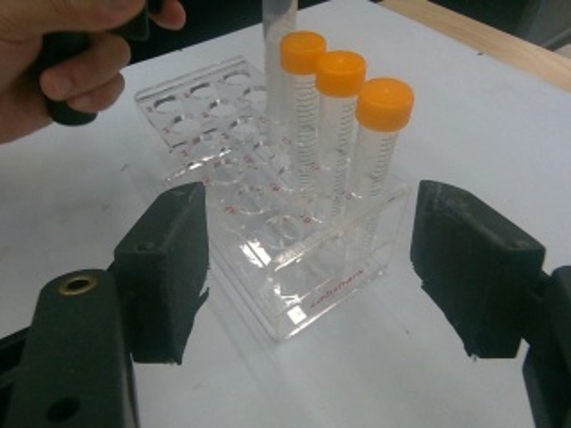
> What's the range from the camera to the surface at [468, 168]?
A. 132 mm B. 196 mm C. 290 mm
C. 290 mm
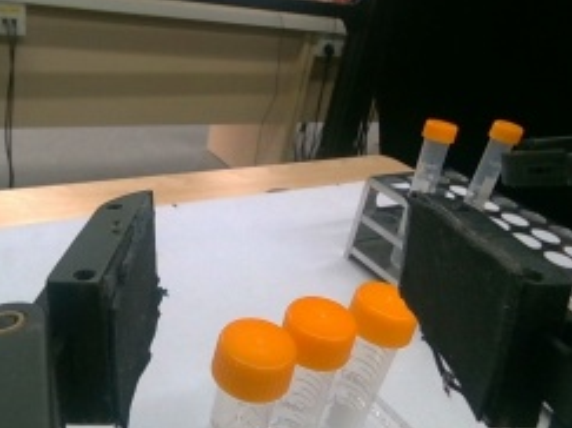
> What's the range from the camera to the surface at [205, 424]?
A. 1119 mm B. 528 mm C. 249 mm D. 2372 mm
C. 249 mm
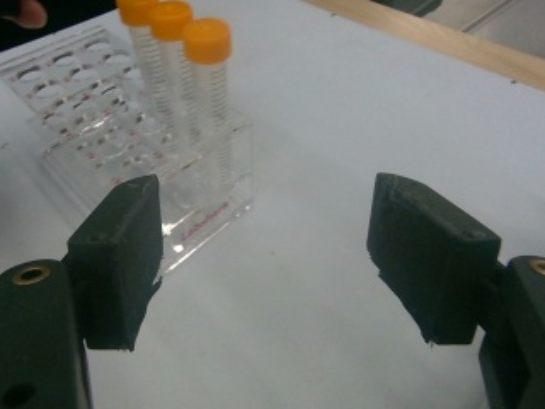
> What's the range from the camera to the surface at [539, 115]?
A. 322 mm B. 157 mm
A. 322 mm
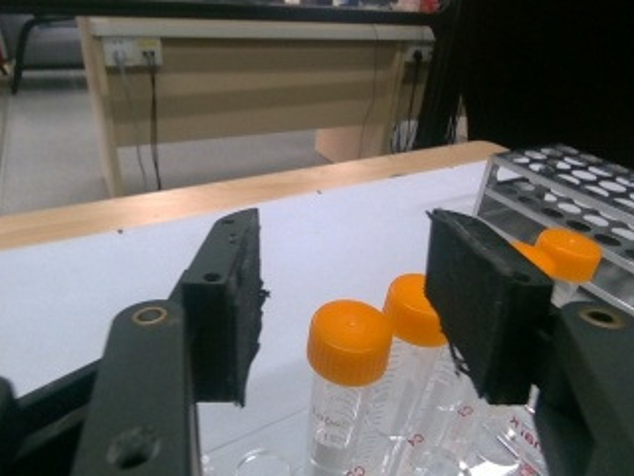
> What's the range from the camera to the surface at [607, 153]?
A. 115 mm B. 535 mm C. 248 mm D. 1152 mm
D. 1152 mm
